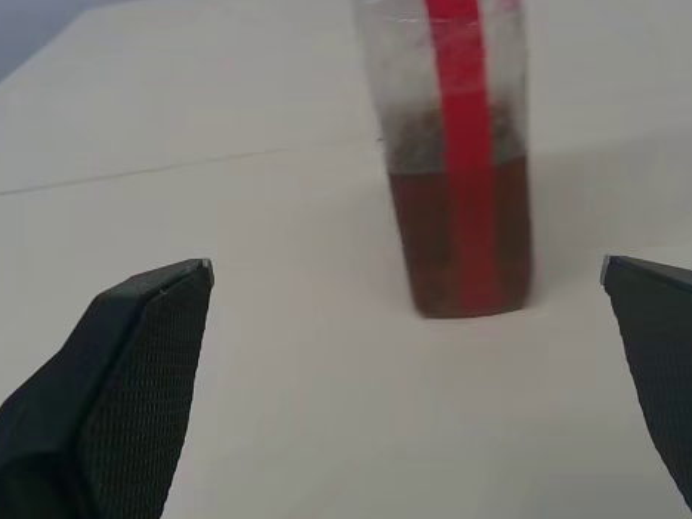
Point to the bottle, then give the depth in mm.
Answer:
(456, 90), 152 mm

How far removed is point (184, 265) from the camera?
3.73 inches

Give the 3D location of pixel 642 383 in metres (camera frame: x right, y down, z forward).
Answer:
(0.045, 0.019, 0.088)

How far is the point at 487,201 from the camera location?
0.169m

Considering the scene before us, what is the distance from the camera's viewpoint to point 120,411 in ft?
0.218

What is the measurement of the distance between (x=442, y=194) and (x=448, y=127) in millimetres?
20

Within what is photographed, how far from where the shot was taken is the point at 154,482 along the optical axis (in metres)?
0.075

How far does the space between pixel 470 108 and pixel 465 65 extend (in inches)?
0.47

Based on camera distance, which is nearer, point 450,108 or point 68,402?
point 68,402

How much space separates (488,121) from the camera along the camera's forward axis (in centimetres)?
15.7

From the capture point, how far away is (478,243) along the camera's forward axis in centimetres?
17.6

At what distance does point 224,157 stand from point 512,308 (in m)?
0.174

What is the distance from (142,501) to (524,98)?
0.443ft

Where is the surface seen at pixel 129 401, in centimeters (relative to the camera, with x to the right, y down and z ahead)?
(-2.5, 1.6, 6.8)

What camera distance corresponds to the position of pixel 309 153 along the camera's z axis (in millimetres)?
283

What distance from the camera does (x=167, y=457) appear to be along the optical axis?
0.258 ft

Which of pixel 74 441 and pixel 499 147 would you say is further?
pixel 499 147
